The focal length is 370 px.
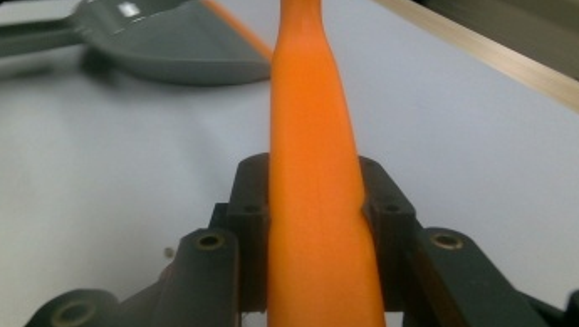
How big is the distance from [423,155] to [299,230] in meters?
0.185

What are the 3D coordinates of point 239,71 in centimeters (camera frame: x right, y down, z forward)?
(-3.8, -7.0, 27.5)

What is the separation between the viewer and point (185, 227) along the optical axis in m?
0.187

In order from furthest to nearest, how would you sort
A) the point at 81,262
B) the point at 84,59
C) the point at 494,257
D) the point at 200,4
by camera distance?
the point at 200,4 > the point at 84,59 > the point at 494,257 > the point at 81,262

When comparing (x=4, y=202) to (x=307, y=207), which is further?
(x=4, y=202)

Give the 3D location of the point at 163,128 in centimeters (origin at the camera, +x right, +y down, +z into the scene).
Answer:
(-8.5, -2.4, 24.3)

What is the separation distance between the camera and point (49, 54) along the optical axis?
30.2cm

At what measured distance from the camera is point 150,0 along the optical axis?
366 millimetres

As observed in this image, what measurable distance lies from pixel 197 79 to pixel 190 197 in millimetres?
111

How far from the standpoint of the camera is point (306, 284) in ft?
0.234

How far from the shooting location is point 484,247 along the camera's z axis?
0.192 m

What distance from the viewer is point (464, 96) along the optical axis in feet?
0.981

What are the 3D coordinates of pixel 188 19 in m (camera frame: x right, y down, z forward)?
(-0.103, -0.147, 0.366)

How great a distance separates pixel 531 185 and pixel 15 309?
0.281 meters

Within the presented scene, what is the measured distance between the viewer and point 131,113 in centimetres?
25.3

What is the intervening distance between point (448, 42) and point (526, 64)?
9.4cm

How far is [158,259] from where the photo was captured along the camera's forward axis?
172mm

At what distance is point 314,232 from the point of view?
0.079 m

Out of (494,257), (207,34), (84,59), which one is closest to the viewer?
(494,257)

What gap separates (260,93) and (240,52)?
0.198ft

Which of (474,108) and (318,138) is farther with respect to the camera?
(474,108)

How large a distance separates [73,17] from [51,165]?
134mm

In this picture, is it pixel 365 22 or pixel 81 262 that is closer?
pixel 81 262
